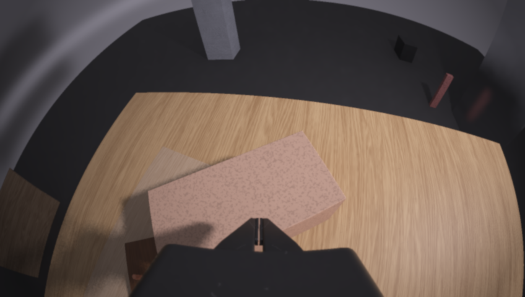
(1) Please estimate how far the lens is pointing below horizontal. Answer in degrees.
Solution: 56
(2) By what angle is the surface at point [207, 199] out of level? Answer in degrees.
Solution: 0
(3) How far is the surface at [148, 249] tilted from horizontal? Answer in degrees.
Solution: 0
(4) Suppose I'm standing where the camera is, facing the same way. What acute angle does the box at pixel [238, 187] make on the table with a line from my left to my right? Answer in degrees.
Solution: 22
